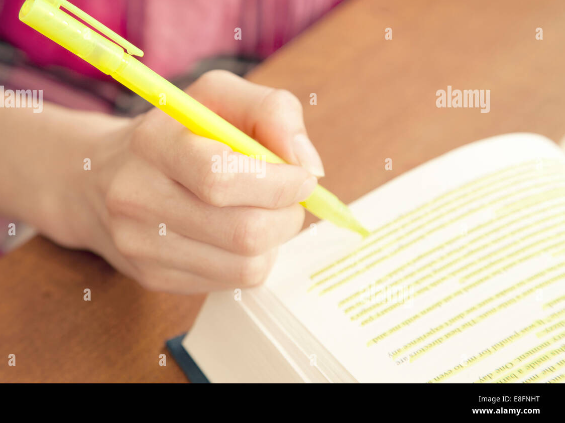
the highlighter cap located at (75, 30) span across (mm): 12
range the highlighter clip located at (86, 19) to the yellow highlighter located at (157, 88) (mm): 32
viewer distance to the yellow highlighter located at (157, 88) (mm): 262
